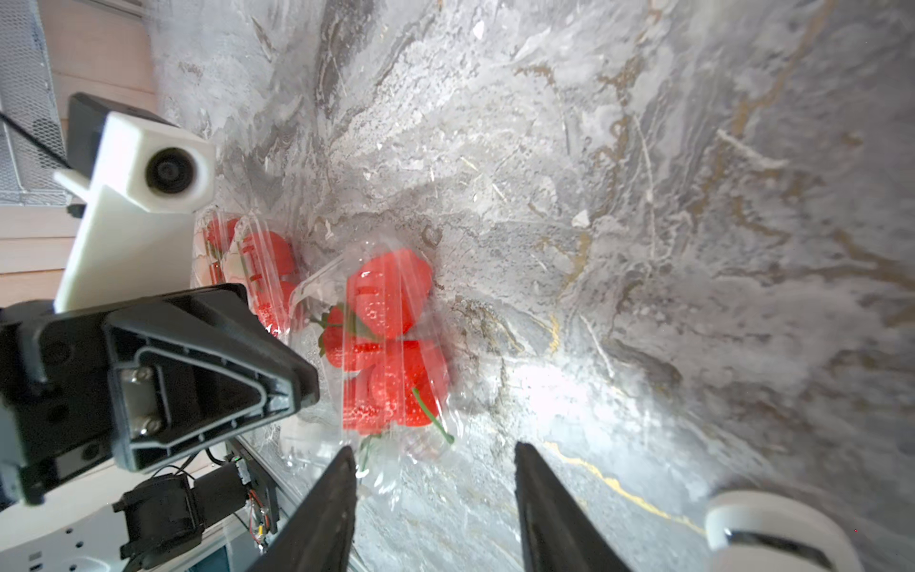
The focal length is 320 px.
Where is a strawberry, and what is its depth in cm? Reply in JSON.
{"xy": [389, 287], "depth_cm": 15.5}
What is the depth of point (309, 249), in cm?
26.6
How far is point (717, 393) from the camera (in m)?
0.098
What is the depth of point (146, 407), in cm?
13.5
